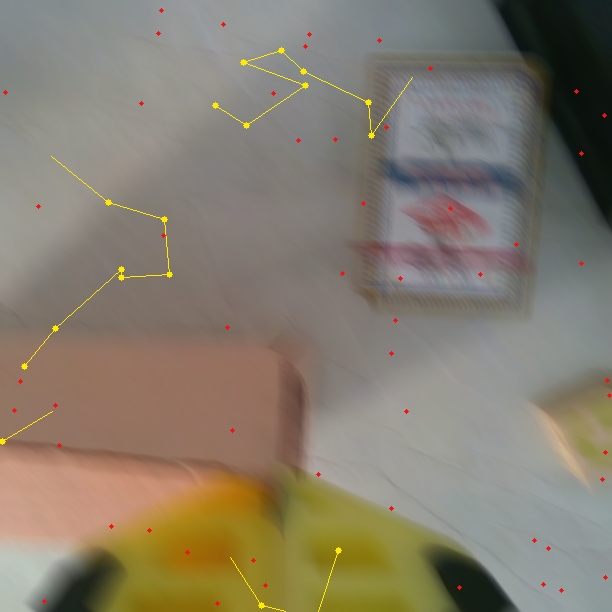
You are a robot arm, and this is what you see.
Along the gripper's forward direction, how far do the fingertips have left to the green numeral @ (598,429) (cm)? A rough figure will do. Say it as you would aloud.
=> eight centimetres
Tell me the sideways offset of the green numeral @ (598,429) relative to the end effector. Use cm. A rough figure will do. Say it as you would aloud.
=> right: twelve centimetres
